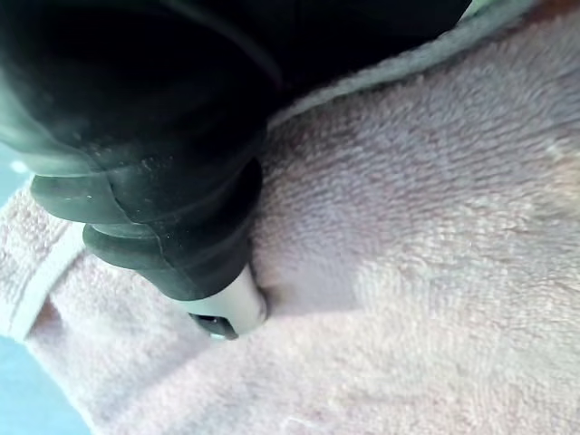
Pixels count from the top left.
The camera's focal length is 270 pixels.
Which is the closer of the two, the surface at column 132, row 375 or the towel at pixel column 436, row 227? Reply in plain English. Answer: Between the towel at pixel column 436, row 227 and the surface at column 132, row 375, the nearer to the camera turns out to be the towel at pixel column 436, row 227.
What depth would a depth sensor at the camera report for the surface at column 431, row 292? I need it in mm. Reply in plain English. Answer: From the viewpoint of this photo, the surface at column 431, row 292 is 86 mm away.
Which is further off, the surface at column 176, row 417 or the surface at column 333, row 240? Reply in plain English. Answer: Between the surface at column 176, row 417 and the surface at column 333, row 240, the object deeper in the scene is the surface at column 176, row 417.
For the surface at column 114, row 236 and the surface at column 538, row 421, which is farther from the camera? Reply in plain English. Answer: Seen from the camera, of the surface at column 114, row 236 and the surface at column 538, row 421 the further one is the surface at column 538, row 421.
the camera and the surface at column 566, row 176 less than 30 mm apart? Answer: no
